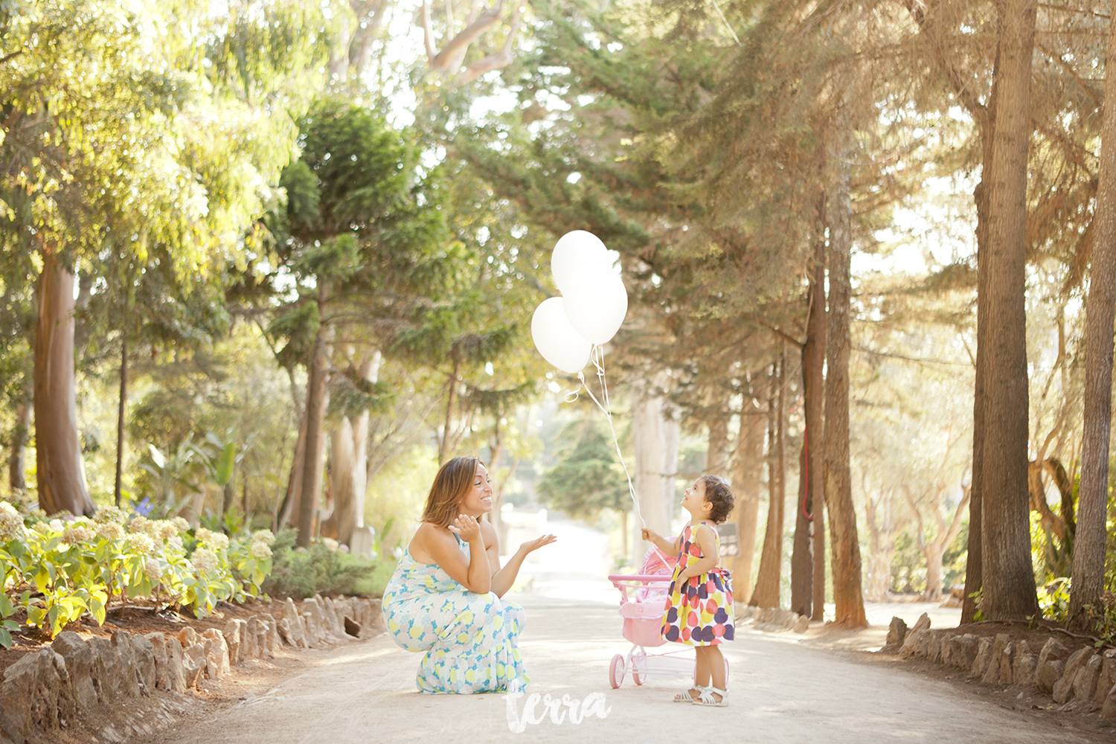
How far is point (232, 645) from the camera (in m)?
6.19
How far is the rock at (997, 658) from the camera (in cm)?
644.1
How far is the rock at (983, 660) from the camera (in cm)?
668.4
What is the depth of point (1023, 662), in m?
6.14
